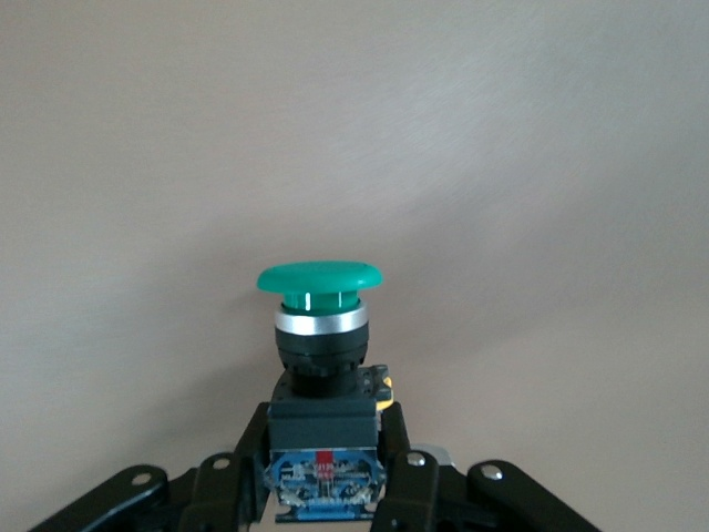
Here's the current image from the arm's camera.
Input: distance from camera to the spot at (195, 233)?
Output: Looks like 20.8 cm.
Input: how far away is the spot at (153, 49) from the camera in this shot
Output: It's about 19.6 cm away.
Input: does the spot at (112, 487) sit further than 22 cm away from the lens
Write 1 for yes and 0 for no.
Output: 0
Input: How far into the scene is the spot at (430, 151), counting from the camera?
Output: Estimated at 20.4 cm.
Input: In three-dimensional space, how far apart are the spot at (195, 233) and the spot at (516, 129)?
Output: 16.3 cm or so.
Input: Is the distance from the camera to the spot at (295, 315) smaller than the distance from the camera to the spot at (613, 459)? Write 1 for yes and 0 for no.
Output: 1
Input: Distance of the spot at (516, 129) from the lens?
Output: Depth: 20.4 cm.
Input: What's the distance between the spot at (112, 487) and the spot at (430, 151)?
Output: Close to 17.6 cm.
